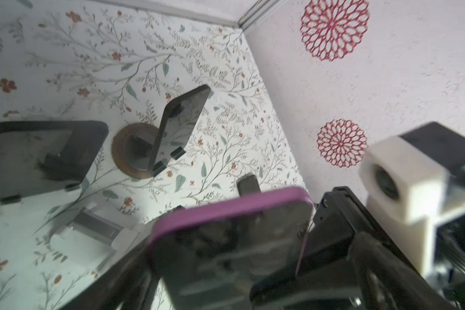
Q: what depth is the purple case at (219, 246) at
I need it in cm. Leave out the unit.
A: 8.7
Q: What lateral offset do the fingertips have to make up to be aligned with the purple case at (219, 246) in cm? Leave out the unit. Use signs: + is right.
A: -1.7
